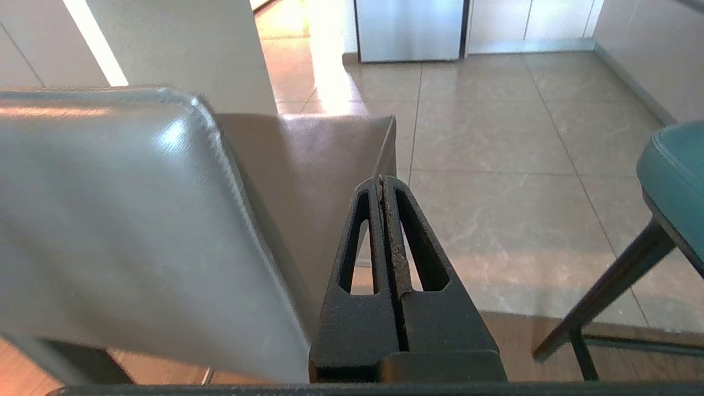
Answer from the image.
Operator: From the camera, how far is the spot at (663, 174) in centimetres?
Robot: Depth: 38.7cm.
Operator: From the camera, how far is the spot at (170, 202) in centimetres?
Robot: 15.5cm or so.
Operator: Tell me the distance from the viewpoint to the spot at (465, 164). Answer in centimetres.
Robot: 139.0cm from the camera.
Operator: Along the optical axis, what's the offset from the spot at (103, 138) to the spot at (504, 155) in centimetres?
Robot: Roughly 126.6cm farther from the camera.
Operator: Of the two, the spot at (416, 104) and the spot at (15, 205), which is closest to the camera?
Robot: Closer: the spot at (15, 205)
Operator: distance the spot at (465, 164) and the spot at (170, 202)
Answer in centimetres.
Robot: The distance is about 134.3cm.
